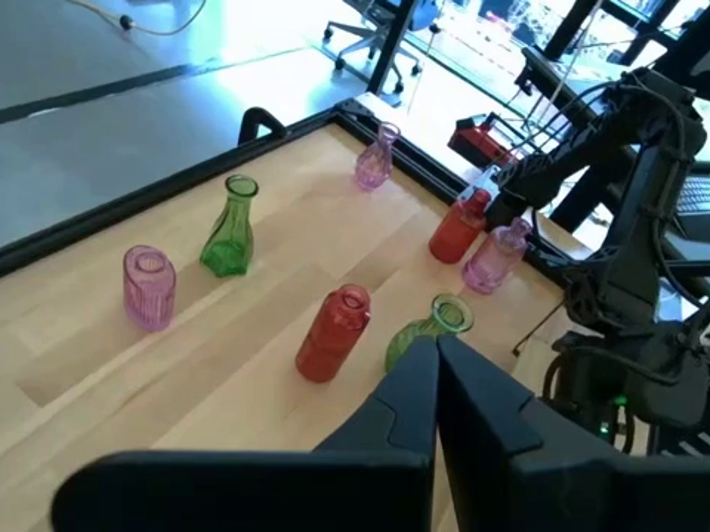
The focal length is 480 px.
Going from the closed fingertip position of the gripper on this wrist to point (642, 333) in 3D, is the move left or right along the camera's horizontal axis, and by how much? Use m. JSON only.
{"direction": "right", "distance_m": 0.223}

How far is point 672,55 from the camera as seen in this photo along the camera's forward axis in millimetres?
829

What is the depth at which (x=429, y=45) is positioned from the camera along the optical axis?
10.967ft

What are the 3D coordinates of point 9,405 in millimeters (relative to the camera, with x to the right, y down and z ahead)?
(-305, 124, 439)

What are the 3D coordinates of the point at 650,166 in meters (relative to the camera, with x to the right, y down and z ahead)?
(0.293, -0.100, 0.455)

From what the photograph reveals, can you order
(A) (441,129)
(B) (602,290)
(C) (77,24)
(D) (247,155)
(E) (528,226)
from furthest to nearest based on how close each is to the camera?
(A) (441,129) → (C) (77,24) → (D) (247,155) → (E) (528,226) → (B) (602,290)

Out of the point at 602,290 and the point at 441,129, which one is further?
the point at 441,129

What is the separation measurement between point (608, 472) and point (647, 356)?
0.386 metres

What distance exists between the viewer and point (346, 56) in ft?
9.867

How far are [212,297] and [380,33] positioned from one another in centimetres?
273.8

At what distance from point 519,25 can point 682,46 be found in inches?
102.26

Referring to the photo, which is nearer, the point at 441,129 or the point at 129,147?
the point at 129,147

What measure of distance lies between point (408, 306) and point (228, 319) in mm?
249

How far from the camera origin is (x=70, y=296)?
1.718 feet

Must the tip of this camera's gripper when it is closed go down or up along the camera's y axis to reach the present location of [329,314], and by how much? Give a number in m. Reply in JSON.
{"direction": "down", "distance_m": 0.028}

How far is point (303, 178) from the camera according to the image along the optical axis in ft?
2.568

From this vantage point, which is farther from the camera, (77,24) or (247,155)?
(77,24)

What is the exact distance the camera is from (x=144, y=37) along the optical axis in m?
2.434

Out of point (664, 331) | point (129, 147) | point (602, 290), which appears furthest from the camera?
point (129, 147)

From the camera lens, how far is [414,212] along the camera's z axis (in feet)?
2.716

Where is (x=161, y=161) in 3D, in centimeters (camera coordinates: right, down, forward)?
(-74.7, -40.5, 191.1)

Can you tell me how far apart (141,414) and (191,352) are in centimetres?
8.1

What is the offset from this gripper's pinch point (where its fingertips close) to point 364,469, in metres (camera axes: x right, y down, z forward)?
(-0.017, -0.005, -0.074)

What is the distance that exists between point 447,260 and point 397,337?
0.234 metres

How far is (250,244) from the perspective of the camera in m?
0.602

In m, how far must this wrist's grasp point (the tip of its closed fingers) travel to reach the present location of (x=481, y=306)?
0.646

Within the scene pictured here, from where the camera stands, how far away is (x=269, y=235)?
2.221 feet
